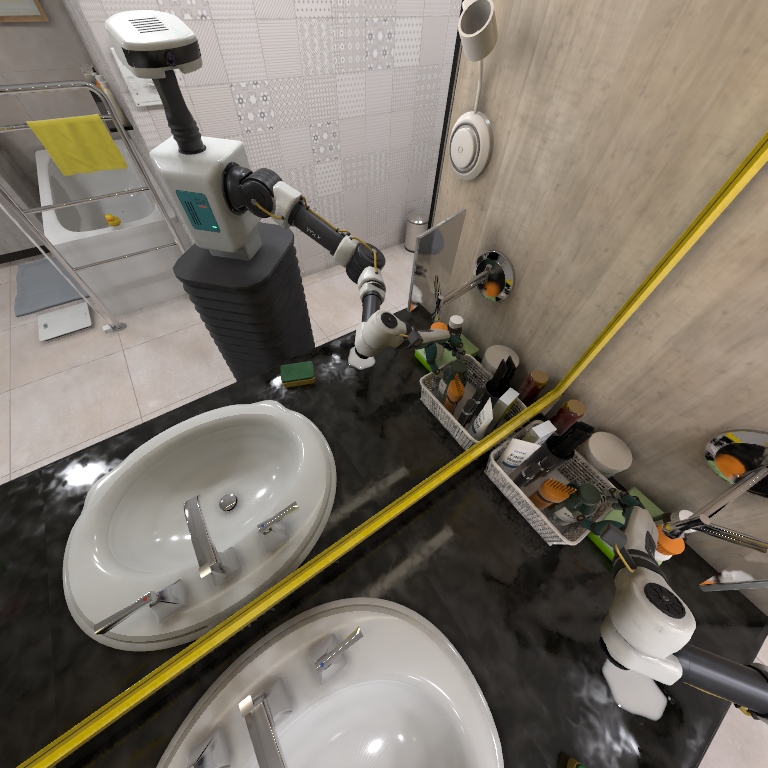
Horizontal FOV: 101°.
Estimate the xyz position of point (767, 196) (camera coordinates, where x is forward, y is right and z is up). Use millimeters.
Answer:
(410, 505, 247)

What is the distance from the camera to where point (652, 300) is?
0.566 meters

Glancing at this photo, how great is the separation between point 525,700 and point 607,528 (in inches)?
14.95

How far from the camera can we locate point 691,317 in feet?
1.739

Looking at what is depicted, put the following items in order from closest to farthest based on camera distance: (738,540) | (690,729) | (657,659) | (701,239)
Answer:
(657,659) < (738,540) < (701,239) < (690,729)

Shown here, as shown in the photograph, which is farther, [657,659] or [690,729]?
[690,729]

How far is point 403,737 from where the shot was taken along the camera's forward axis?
59.6 centimetres

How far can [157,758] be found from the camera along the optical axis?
49.7 centimetres

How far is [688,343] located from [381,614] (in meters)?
0.748

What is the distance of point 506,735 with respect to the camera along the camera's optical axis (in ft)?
1.729

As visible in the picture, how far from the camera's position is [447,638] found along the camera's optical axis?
60.0 cm

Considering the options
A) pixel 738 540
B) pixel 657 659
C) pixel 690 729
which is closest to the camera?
pixel 657 659

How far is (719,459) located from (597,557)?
1.014 ft

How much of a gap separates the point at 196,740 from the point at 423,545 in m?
0.480

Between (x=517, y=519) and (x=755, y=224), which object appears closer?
(x=755, y=224)

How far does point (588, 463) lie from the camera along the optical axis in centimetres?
72.6

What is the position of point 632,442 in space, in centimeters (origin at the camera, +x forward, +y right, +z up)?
(71.8, 57.3, -13.5)

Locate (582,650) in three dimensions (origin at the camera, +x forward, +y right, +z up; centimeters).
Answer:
(59.7, 38.0, -51.0)

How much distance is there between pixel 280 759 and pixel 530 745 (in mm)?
408

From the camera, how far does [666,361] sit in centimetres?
59.0

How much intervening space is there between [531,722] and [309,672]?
39.3 centimetres

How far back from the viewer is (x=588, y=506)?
2.088 ft

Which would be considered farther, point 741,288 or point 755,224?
point 741,288
